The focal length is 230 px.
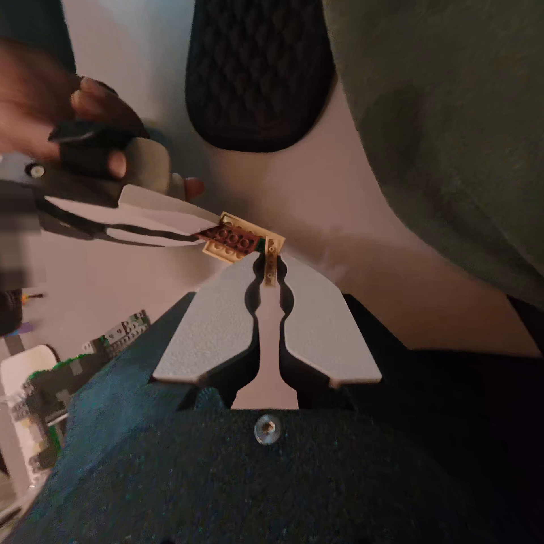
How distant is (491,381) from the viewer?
0.139 m

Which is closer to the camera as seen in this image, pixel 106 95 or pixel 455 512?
pixel 455 512

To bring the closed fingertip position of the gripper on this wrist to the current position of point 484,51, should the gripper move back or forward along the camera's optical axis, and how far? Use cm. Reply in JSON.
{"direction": "back", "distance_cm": 6.3}

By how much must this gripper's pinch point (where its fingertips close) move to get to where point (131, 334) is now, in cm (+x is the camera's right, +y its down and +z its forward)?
(-16.0, 8.1, 12.0)

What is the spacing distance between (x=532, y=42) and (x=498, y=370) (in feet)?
0.525

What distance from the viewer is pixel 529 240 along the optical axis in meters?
0.091

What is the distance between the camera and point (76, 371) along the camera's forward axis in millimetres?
250

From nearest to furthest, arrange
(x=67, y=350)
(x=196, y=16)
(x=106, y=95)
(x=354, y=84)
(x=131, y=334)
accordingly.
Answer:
(x=354, y=84) → (x=106, y=95) → (x=196, y=16) → (x=131, y=334) → (x=67, y=350)

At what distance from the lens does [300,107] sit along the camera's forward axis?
169 millimetres

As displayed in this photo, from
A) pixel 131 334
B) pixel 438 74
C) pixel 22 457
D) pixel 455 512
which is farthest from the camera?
pixel 22 457

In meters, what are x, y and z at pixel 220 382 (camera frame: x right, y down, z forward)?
(-0.015, 0.032, 0.065)

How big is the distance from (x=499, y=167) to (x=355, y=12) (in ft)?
0.320

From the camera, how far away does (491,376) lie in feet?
0.458

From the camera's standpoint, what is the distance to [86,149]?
11.9 centimetres

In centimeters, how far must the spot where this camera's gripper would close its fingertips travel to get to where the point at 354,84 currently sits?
10.7

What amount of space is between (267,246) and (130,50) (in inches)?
10.90

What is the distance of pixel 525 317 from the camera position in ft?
0.474

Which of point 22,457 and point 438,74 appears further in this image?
point 22,457

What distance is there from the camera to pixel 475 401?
14.1 centimetres

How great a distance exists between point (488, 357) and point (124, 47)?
42.6cm

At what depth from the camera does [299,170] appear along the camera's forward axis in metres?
0.188

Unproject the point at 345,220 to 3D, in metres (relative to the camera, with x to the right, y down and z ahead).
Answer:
(0.057, -0.040, 0.178)

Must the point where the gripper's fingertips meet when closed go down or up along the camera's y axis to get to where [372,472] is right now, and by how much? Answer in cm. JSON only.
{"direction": "down", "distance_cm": 4.7}

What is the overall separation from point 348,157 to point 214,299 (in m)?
0.152

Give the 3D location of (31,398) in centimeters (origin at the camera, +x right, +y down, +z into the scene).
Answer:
(-21.3, 11.2, 20.2)

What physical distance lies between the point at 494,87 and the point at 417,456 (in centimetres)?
12.1

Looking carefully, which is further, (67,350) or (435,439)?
(67,350)
